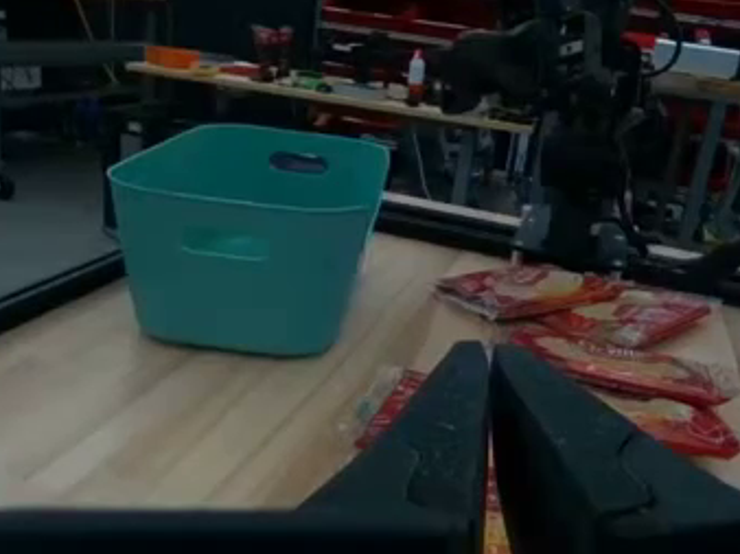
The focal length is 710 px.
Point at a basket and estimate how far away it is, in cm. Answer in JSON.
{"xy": [292, 224], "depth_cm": 48.1}
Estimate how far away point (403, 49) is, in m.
3.47
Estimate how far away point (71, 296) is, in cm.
54.9
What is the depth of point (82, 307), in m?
0.54
